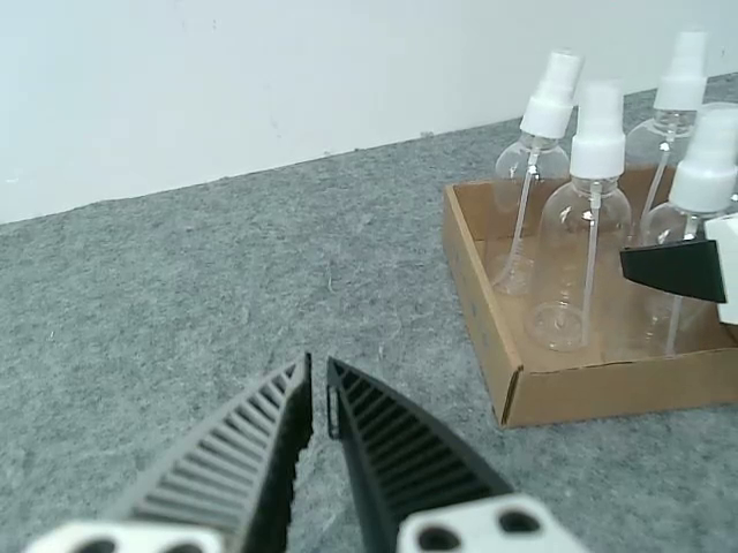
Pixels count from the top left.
The estimated distance from the surface at <76, 322> to the surface at <712, 422> is 34.5 cm.
Seen from the camera, the surface at <712, 422> lies at a depth of 24.0 cm.
The z-distance from the camera to the surface at <677, 206> is 23.6 cm.
The surface at <119, 177> appears at a camera distance of 42.2 cm.
